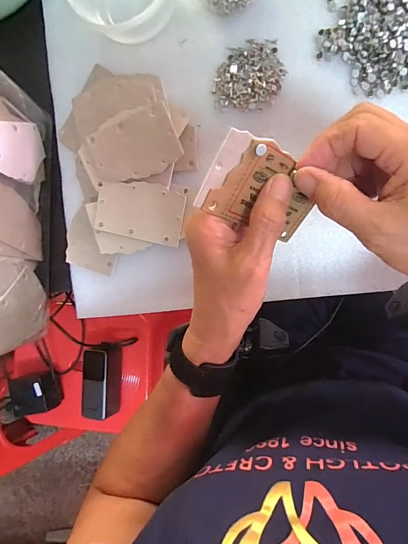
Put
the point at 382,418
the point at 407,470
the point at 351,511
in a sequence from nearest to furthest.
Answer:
the point at 351,511 < the point at 407,470 < the point at 382,418

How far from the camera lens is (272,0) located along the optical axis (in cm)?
32.1

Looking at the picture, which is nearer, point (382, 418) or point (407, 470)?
point (407, 470)

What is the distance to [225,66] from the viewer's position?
33.0 cm

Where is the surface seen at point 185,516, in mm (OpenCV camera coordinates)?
(-10, 145, 194)

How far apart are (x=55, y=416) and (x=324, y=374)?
663mm

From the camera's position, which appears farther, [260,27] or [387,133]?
[260,27]

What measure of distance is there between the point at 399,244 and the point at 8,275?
1.111 feet

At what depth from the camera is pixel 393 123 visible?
0.578 feet

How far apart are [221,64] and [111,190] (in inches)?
6.41

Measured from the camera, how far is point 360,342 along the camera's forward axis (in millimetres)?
418

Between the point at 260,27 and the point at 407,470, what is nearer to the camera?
the point at 407,470

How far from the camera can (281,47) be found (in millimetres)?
317

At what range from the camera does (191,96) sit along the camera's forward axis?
342 mm

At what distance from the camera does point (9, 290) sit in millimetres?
342

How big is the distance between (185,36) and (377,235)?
292 mm

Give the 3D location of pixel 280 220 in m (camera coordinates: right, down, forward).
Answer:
(0.050, -0.032, 0.208)

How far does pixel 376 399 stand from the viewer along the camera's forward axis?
30.2cm

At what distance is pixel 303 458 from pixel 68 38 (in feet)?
1.51

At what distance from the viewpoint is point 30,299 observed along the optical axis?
368mm

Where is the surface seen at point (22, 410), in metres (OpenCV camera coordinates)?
(-0.356, 0.281, 0.710)

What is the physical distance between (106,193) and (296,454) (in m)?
0.29

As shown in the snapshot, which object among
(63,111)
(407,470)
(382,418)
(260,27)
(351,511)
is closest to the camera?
(351,511)
